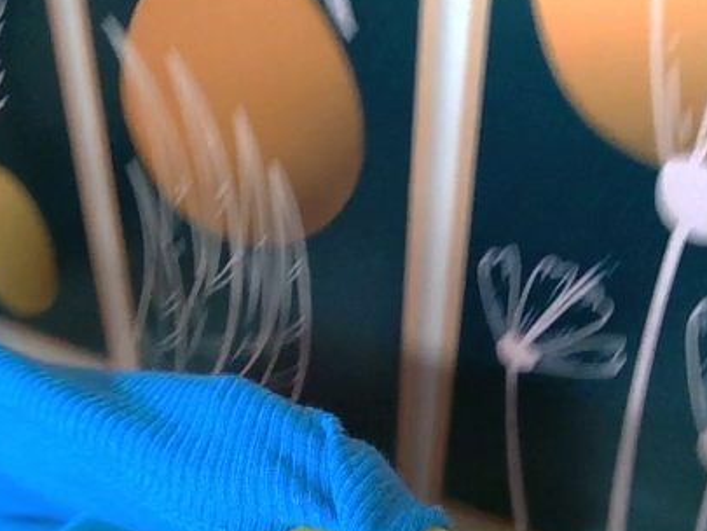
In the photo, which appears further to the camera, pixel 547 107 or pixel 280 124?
pixel 280 124

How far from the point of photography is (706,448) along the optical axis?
17.57 inches

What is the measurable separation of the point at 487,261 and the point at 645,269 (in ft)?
0.33

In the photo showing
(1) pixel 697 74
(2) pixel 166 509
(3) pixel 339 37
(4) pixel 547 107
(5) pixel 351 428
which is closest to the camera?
(2) pixel 166 509

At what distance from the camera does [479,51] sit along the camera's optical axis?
0.43 meters

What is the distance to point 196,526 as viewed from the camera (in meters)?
0.11

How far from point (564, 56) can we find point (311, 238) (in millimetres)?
233

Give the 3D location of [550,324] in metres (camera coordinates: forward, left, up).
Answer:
(0.470, -0.135, -0.040)

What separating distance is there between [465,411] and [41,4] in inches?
19.58

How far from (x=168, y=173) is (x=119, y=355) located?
9.59 inches

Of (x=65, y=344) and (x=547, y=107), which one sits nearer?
(x=547, y=107)

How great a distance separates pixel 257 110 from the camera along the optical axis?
1.733ft

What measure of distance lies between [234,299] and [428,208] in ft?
0.71

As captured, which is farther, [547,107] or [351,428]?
[351,428]

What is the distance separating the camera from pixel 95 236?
686 mm

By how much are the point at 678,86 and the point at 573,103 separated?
57 millimetres

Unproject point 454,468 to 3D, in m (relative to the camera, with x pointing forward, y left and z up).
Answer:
(0.561, -0.083, -0.168)

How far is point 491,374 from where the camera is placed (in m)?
0.51

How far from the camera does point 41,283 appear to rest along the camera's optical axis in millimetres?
766

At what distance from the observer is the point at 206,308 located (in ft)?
2.10

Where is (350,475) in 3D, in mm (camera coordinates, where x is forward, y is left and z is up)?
(87, 0, -27)

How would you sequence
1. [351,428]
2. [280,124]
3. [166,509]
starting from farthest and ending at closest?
[351,428], [280,124], [166,509]

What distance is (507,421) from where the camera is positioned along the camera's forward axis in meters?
0.52
